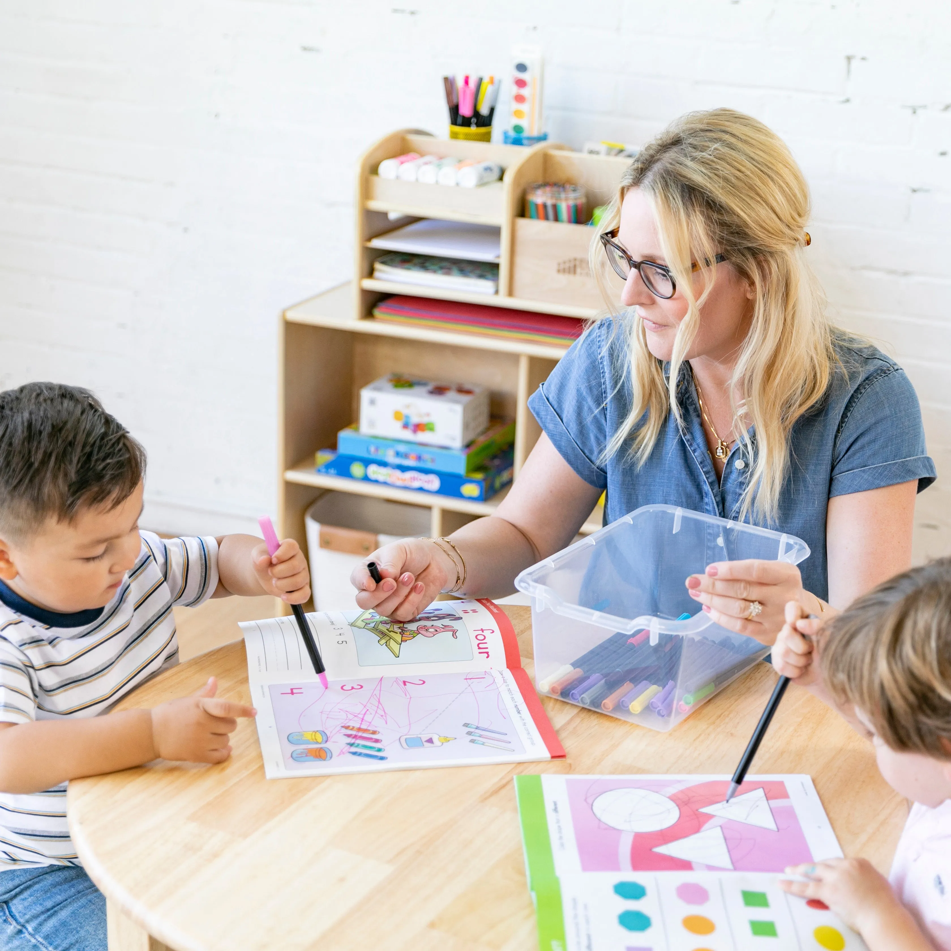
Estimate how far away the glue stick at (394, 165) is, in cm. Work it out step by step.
Edge pixels: (377, 168), (418, 157)
True size ≈ 8.5 cm
Size in pixels = √((418 − 377)² + (168 − 157)²) = 42 px
Focal length ≈ 1100 px
Depth = focal length × true size / size in pixels = 1100 × 8.5 / 42 = 222.6 cm
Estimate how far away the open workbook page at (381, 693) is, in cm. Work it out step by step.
Edge pixels: (252, 704), (532, 683)
True size ≈ 28.7 cm
Size in pixels = √((532 − 252)² + (704 − 683)²) = 281 px
Depth = focal length × true size / size in pixels = 1100 × 28.7 / 281 = 112.3 cm
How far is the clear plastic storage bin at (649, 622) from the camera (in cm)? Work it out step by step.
Edge pixels: (535, 564), (797, 564)
True size ≈ 27.5 cm
Size in pixels = 797 − 535 = 262 px
Depth = focal length × true size / size in pixels = 1100 × 27.5 / 262 = 115.5 cm
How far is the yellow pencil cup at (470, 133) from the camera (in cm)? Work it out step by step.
Edge pixels: (448, 132), (491, 134)
True size ≈ 9.0 cm
Size in pixels = √((491 − 448)² + (134 − 132)²) = 43 px
Depth = focal length × true size / size in pixels = 1100 × 9.0 / 43 = 230.2 cm
